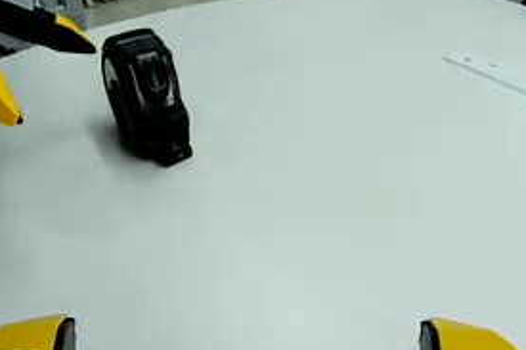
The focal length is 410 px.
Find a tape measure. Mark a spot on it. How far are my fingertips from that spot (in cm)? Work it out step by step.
Where the fingertips would meet: at (260, 309), depth ≈ 12.5 cm
Tape measure: at (148, 90), depth ≈ 28.1 cm
Ahead = object depth - fingertip depth = 28.1 - 12.5 = 15.6 cm
Right of the fingertips ≈ -7.5 cm
Down from the fingertips ≈ -8.6 cm
Distance = sqrt(ahead^2 + right^2 + down^2) = sqrt(15.6^2 + (-7.5)^2 + (-8.6)^2) = 19.3 cm
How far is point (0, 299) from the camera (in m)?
0.18
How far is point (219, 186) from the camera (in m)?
0.27
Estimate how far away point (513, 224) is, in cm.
22.0
